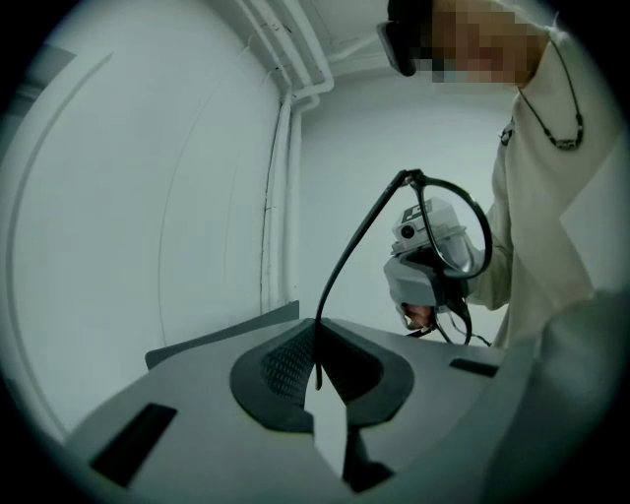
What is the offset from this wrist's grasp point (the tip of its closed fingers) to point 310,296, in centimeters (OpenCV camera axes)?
(-3.2, 27.7, 85.5)

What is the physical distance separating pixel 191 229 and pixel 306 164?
3.280 feet

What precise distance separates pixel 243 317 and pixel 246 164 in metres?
0.815

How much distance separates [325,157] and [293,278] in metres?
0.961

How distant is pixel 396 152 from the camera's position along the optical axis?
2.999 ft

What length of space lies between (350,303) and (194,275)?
2.747 feet

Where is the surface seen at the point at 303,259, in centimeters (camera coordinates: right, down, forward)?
(-7.3, 8.2, 102.5)

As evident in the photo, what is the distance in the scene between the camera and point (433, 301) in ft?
0.281

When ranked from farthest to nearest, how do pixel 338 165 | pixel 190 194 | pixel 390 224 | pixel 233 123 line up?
pixel 338 165
pixel 390 224
pixel 233 123
pixel 190 194

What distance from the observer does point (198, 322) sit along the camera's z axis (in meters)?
0.442

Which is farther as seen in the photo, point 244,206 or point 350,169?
point 350,169

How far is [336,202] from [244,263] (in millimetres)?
716

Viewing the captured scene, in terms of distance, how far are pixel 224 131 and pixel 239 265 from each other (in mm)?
681

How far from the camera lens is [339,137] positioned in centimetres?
107.2

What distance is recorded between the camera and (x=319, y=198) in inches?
41.74

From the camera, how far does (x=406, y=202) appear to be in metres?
0.868

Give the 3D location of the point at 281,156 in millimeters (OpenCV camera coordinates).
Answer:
(-235, -654, 947)

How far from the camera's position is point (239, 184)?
0.685 meters

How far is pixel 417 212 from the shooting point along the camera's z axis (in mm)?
191

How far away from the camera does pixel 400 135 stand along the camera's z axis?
91.1 cm

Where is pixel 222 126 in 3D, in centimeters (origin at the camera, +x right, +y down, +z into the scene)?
(-45.0, -60.0, 54.1)

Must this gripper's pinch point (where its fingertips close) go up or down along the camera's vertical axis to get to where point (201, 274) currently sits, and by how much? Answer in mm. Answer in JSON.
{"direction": "down", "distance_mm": 48}

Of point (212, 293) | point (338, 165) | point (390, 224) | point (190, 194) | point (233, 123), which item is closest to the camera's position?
point (190, 194)

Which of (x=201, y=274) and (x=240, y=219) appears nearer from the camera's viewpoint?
(x=201, y=274)

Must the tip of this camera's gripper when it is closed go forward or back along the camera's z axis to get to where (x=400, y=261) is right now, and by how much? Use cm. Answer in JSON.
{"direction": "forward", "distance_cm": 4.3}

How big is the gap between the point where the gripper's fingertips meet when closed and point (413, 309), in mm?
90
